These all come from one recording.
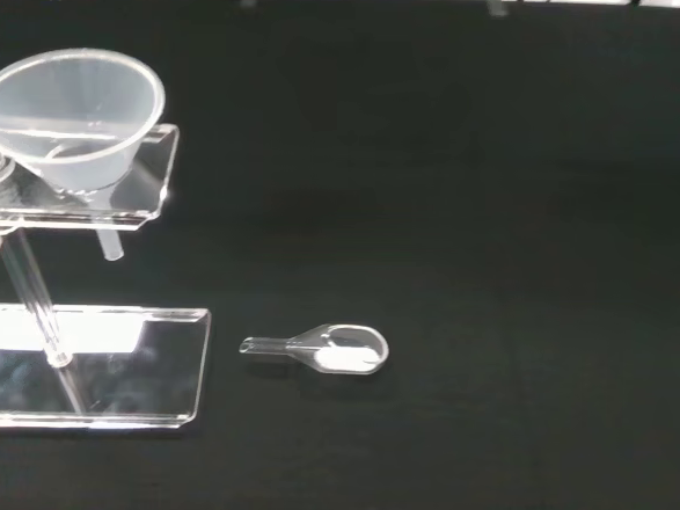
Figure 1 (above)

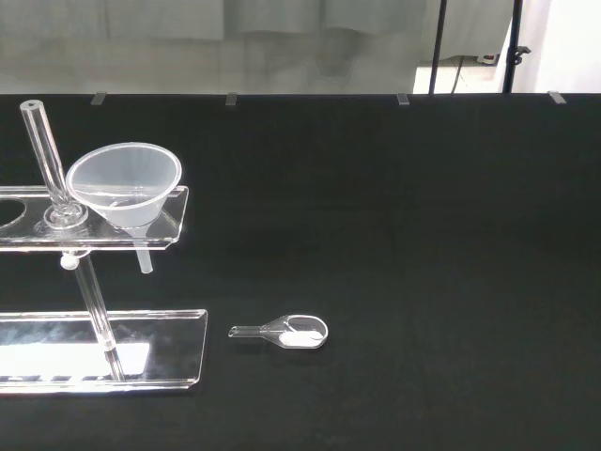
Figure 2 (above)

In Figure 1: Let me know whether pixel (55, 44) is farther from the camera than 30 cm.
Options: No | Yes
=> Yes
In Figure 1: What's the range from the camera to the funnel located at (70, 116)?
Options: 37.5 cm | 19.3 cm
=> 37.5 cm
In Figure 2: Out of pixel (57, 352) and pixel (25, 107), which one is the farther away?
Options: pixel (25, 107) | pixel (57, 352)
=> pixel (57, 352)
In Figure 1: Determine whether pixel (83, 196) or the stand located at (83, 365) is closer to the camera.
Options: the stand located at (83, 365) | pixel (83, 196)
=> pixel (83, 196)
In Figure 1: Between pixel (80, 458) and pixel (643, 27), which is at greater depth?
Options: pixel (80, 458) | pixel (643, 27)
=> pixel (643, 27)
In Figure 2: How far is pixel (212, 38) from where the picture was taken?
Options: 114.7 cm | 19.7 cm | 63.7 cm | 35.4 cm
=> 114.7 cm
